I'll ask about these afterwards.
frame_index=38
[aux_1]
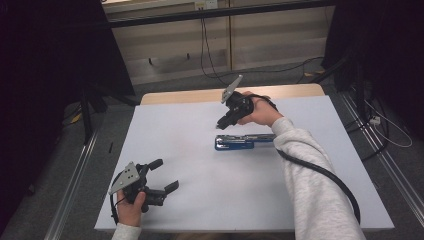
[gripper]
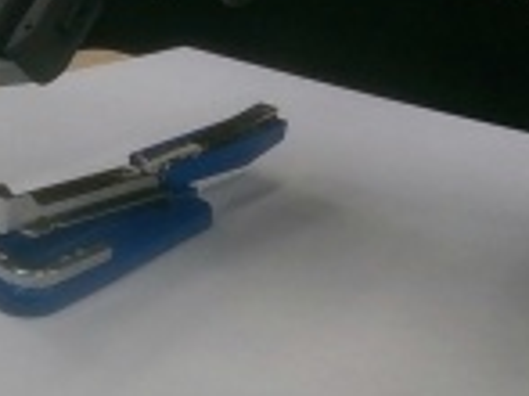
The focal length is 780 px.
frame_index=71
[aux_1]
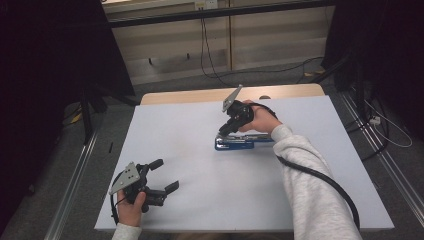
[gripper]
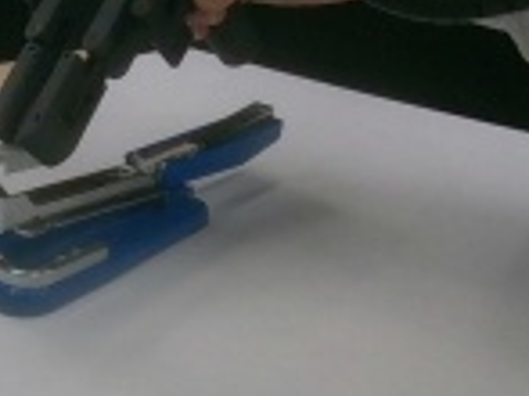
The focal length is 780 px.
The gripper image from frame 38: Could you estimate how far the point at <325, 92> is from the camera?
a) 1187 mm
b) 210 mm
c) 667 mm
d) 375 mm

c

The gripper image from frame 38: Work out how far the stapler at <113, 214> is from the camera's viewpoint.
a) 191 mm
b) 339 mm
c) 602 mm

b

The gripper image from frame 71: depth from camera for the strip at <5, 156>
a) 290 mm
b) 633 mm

a

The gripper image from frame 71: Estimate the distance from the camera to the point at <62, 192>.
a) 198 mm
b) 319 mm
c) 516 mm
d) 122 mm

b

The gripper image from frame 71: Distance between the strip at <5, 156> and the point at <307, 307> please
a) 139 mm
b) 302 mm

a

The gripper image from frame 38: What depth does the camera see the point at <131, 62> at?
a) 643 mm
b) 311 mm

a

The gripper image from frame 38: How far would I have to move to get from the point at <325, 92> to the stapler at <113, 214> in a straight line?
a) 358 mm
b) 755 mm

a

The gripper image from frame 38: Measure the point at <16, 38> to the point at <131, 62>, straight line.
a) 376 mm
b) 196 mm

a

